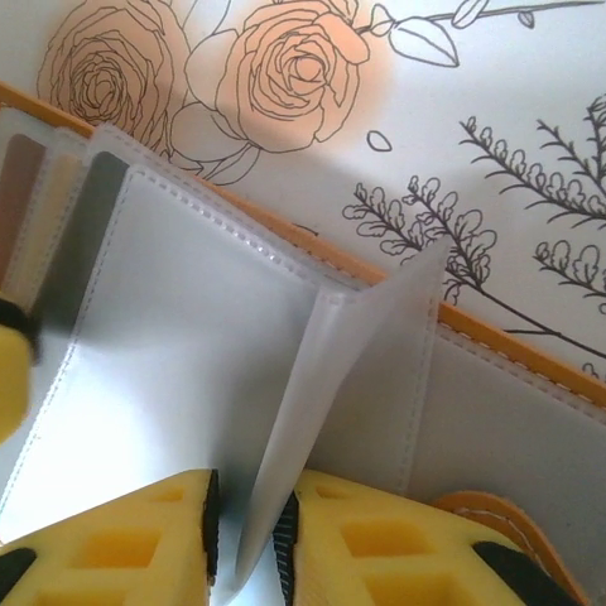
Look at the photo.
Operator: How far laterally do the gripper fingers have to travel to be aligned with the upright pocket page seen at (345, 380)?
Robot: right by 15 millimetres
